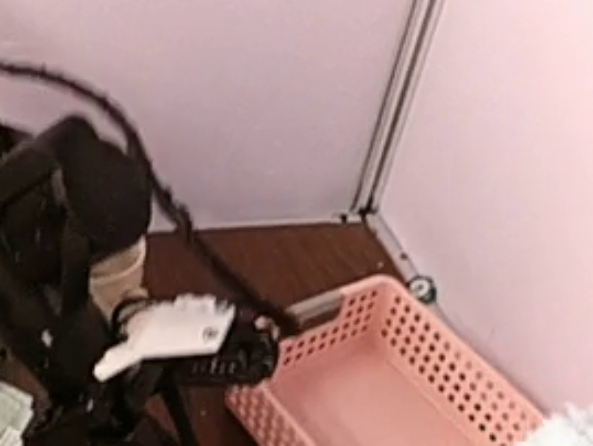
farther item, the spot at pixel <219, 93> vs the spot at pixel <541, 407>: The spot at pixel <219, 93>.
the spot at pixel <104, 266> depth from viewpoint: 390 millimeters.
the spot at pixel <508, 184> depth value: 760 millimeters.
